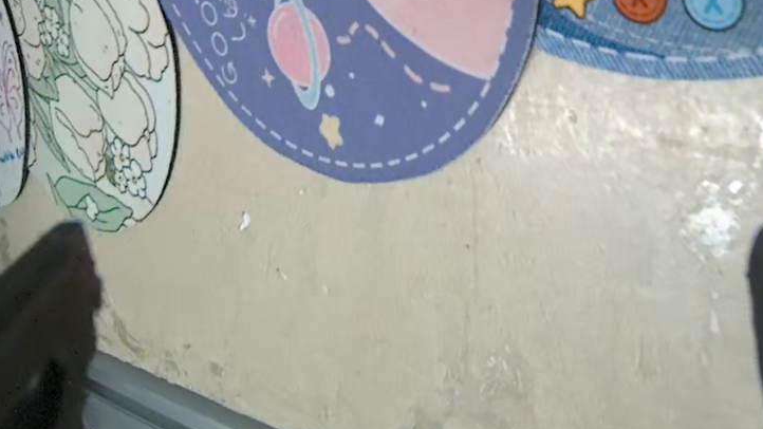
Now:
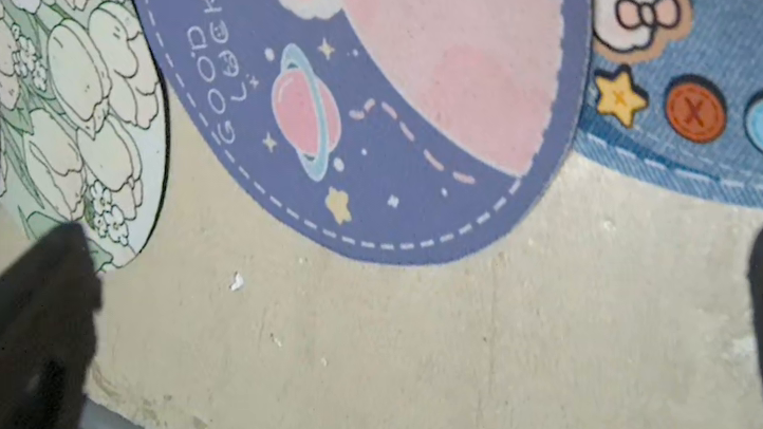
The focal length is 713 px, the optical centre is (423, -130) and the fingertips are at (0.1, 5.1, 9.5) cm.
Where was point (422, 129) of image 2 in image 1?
[401, 45]
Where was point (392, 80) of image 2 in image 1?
[372, 2]
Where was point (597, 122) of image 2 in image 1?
[554, 16]
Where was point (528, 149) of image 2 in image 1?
[495, 50]
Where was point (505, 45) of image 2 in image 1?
out of view
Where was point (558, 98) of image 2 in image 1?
out of view
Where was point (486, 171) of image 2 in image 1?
[459, 78]
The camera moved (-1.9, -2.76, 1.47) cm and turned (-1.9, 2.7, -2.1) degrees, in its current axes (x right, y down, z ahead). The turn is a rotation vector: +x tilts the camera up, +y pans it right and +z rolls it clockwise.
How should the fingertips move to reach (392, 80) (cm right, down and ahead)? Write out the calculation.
Match in image 1: (372, 2)
Lens distortion: small
Corrected for the turn = (372, 2) rotated by (1.9, -2.7, 2.1) degrees = (334, -24)
Parallax in y = -24 - 80 = -104 px
Pixels from centre = -24 - (-130) = 106 px
Depth = (focal length · move down - pixels from centre · move ahead) / parallax = (713 · (-2.76) - 106 · 1.47) / (-104) = (-1967.88 - 155.82) / (-104) = -2123.7 / (-104) = 20.4 cm
Right of the camera ≈ -0.9 cm
Down from the camera ≈ 5.6 cm
Offset = (right, down, depth) - fingertips = (-0.9, 5.6, 20.4) - (0.1, 5.1, 9.5) = (-1.0, 0.5, 10.9) cm
Between the fingers? no
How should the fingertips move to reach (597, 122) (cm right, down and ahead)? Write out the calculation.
Match in image 1: (554, 16)
Lens distortion: small
Corrected for the turn = (554, 16) rotated by (1.9, -2.7, 2.1) degrees = (514, -5)
Parallax in y = -5 - 122 = -127 px
Pixels from centre = -5 - (-130) = 125 px
Depth = (focal length · move down - pixels from centre · move ahead) / parallax = (713 · (-2.76) - 125 · 1.47) / (-127) = (-1967.88 - 183.75) / (-127) = -2151.63 / (-127) = 16.9 cm
Right of the camera ≈ 4.1 cm
Down from the camera ≈ 5.6 cm
Offset = (right, down, depth) - fingertips = (4.1, 5.6, 16.9) - (0.1, 5.1, 9.5) = (4.0, 0.5, 7.4) cm
Between the fingers? no
